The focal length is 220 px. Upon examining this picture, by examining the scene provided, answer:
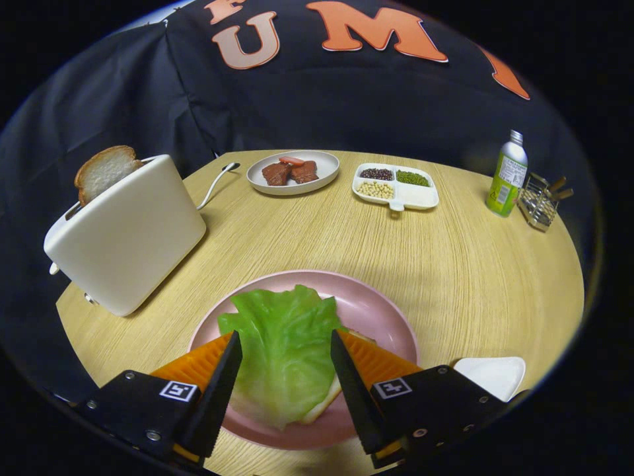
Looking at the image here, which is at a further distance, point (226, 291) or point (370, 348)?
point (226, 291)

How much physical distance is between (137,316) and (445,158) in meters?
0.815

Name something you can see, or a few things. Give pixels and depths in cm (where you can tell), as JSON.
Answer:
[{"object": "green bottle", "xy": [507, 175]}, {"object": "round wooden table", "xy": [452, 264], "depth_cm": 23.8}, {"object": "pink plate", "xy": [379, 317], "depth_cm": 17.9}, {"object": "small wire rack", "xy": [539, 201]}, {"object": "white plate", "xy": [320, 177]}, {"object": "white toaster", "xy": [128, 235], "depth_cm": 17.9}]

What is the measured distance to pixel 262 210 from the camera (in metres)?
0.368

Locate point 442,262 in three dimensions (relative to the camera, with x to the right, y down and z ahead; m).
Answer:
(0.162, 0.033, 0.242)

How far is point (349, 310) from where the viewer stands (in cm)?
19.6

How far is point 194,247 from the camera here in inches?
12.14

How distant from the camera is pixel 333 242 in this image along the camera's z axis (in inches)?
11.36

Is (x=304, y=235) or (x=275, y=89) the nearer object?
(x=304, y=235)

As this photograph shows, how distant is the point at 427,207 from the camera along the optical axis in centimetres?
31.4

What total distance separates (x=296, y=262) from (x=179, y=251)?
0.562 feet

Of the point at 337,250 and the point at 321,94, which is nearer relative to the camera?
the point at 337,250

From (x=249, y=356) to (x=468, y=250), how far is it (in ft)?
0.992

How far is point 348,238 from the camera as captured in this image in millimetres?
293

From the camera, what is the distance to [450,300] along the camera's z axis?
0.201 m

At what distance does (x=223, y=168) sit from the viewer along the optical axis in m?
0.563

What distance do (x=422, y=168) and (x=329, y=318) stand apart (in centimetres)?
47.3

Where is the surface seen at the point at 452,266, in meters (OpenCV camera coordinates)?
(0.175, 0.038, 0.236)
